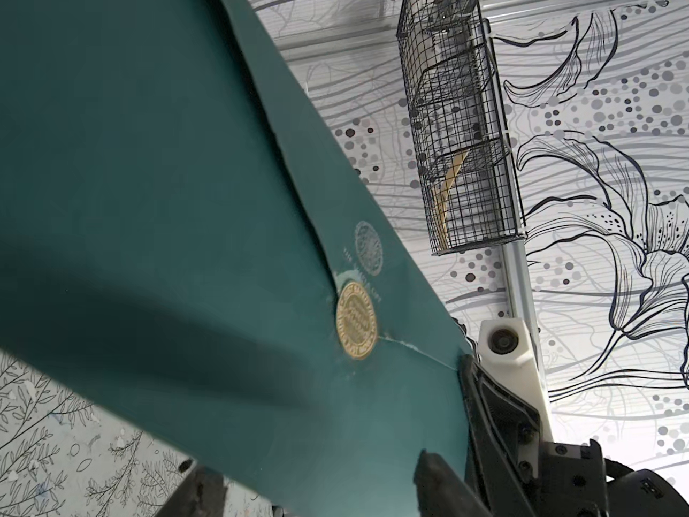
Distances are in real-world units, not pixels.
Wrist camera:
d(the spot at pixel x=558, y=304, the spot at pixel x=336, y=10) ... 56 centimetres
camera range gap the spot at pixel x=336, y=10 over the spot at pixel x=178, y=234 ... 50 centimetres
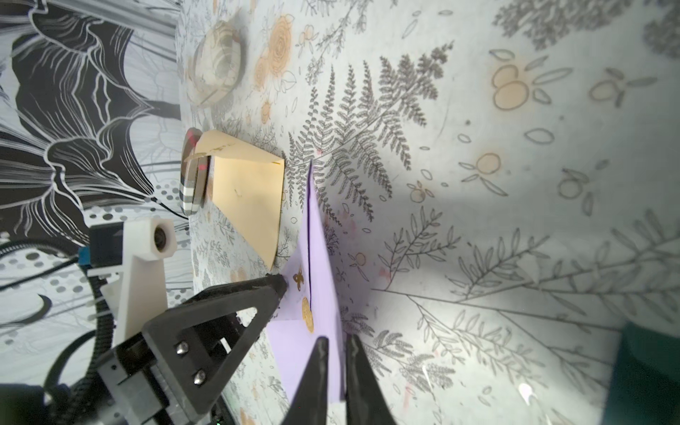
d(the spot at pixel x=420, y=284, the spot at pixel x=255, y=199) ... 20 centimetres
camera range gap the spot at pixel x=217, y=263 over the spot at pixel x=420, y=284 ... 29 centimetres
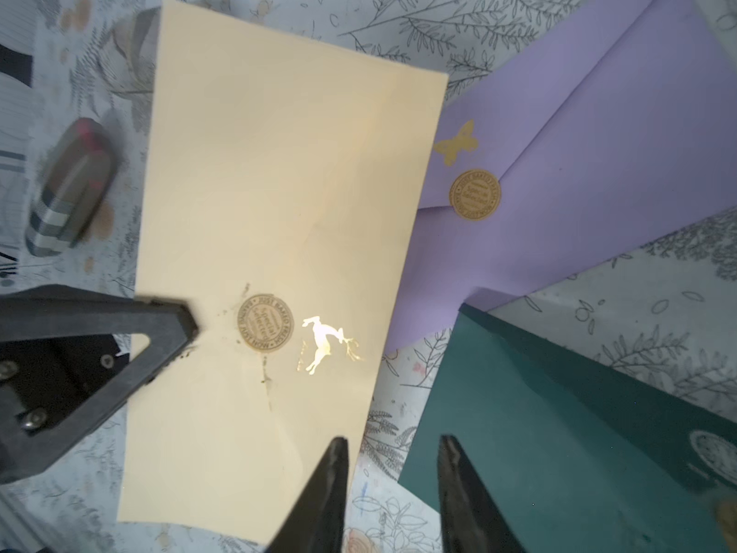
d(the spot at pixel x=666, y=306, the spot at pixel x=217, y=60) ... 21 centimetres
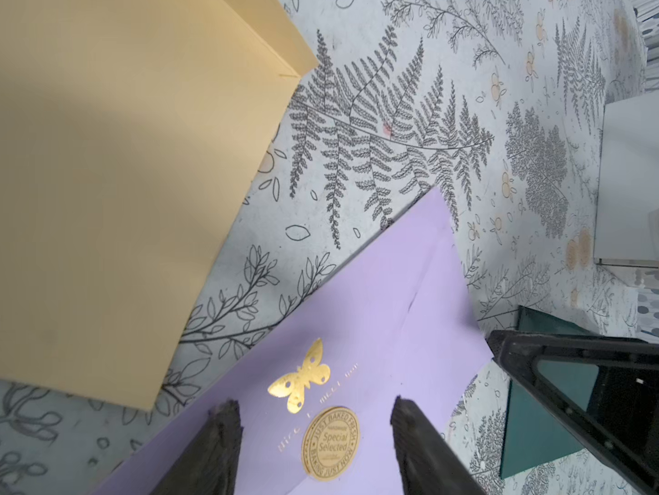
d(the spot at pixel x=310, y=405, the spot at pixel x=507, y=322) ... 17 centimetres
